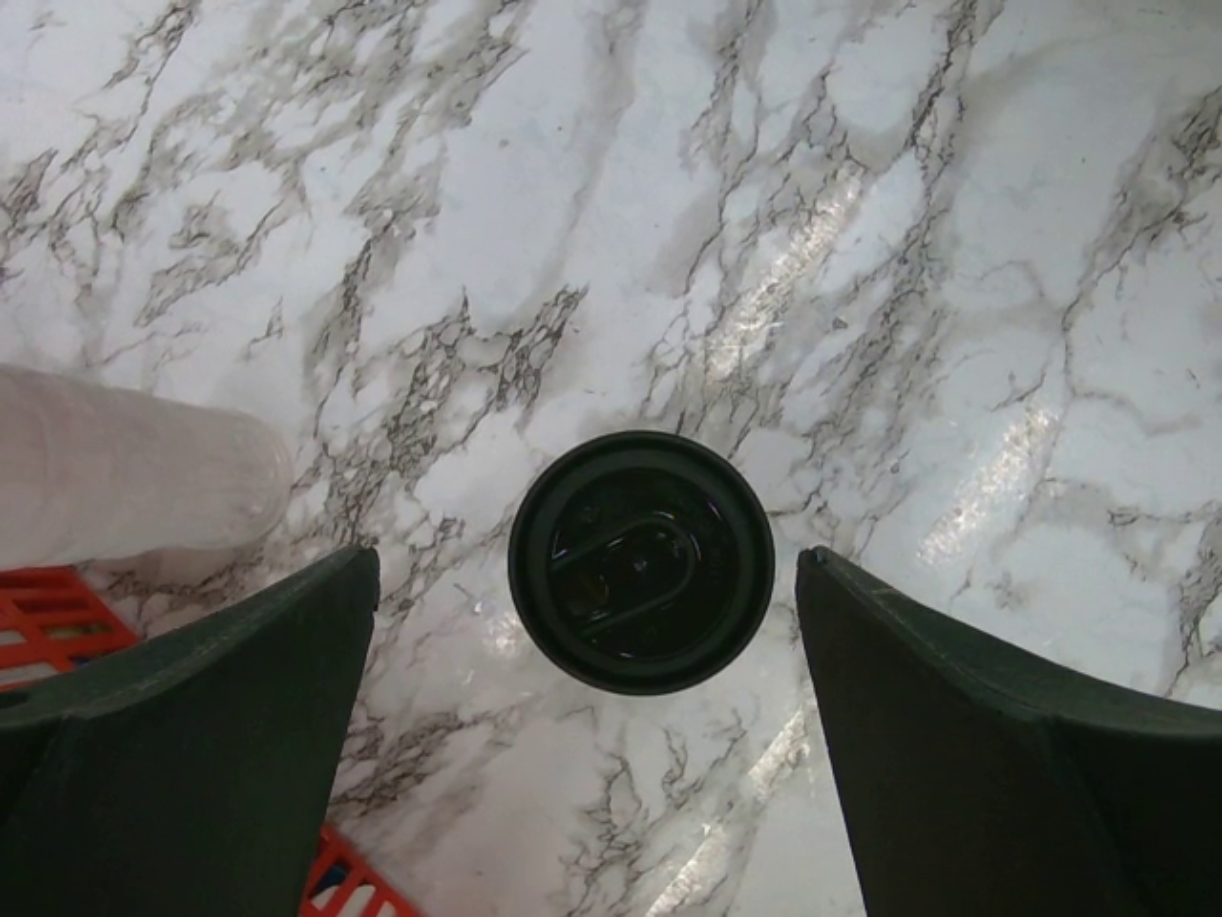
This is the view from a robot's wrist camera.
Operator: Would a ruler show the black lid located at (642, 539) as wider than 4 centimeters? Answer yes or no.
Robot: Yes.
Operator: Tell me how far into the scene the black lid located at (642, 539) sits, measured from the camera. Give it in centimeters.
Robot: 24.0 centimeters or so.
